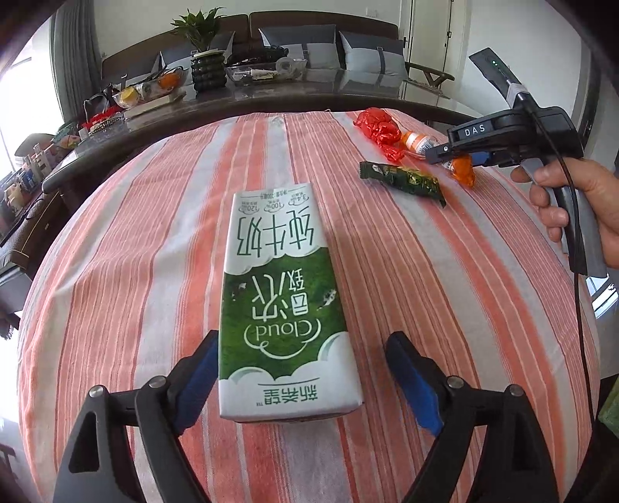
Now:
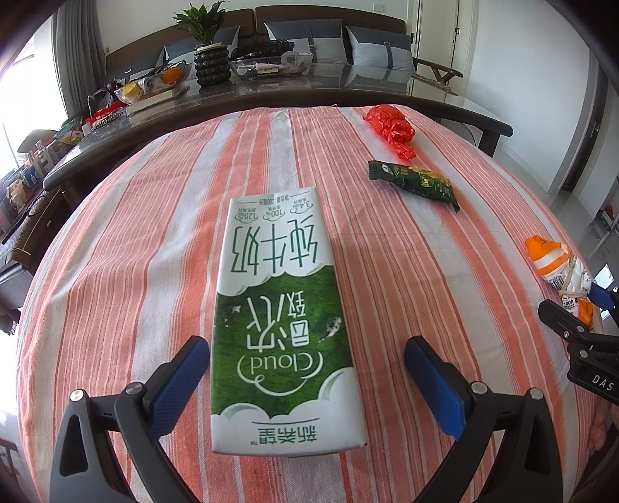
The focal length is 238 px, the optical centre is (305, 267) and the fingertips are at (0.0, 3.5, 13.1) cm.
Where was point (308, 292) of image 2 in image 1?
[306, 269]
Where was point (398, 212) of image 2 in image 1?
[387, 207]
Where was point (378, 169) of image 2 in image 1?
[368, 169]
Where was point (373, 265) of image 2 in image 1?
[364, 252]
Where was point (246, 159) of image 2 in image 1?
[244, 161]
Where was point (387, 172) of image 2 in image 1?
[377, 172]
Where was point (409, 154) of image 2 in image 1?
[398, 155]
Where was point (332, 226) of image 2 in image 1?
[326, 219]
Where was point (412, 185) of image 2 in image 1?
[401, 183]
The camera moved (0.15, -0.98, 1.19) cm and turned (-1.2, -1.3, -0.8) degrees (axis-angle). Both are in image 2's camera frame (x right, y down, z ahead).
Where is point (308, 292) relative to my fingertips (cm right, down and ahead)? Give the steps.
Same point in image 1: (306, 269)
Lens distortion: small
Corrected for the turn = (306, 269) rotated by (1.2, 1.3, 0.8) degrees = (311, 264)
Disparity in y = 264 - 292 = -28 px
Pixels from centre = 264 - 267 = -3 px
Depth = (focal length × move down - pixels from centre × move ahead) / disparity = (238 × (-0.98) - (-3) × 1.19) / (-28) = (-233.24 - (-3.57)) / (-28) = -229.67 / (-28) = 8.2 cm
Right of the camera = (x - centre x) × depth / focal length = (308 - 305) × 8.2 / 238 = 0.1 cm
Down from the camera = (y - centre y) × depth / focal length = (292 - 267) × 8.2 / 238 = 0.9 cm
Offset = (right, down, depth) - fingertips = (0.1, 0.9, 8.2) - (0.0, 3.5, 13.1) = (0.1, -2.6, -4.9) cm
Is that point where the fingertips would close? no
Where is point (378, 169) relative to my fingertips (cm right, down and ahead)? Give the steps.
Same point in image 1: (368, 169)
Lens distortion: small
Corrected for the turn = (368, 169) rotated by (1.2, 1.3, 0.8) degrees = (376, 163)
Disparity in y = 163 - 169 = -6 px, too small to triangulate
Estimated depth ≈ 18.6 cm
Right of the camera ≈ 6.3 cm
Down from the camera ≈ -8.4 cm
Offset = (right, down, depth) - fingertips = (6.3, -8.4, 18.6) - (0.0, 3.5, 13.1) = (6.3, -11.9, 5.5) cm
Is that point where the fingertips would close? no
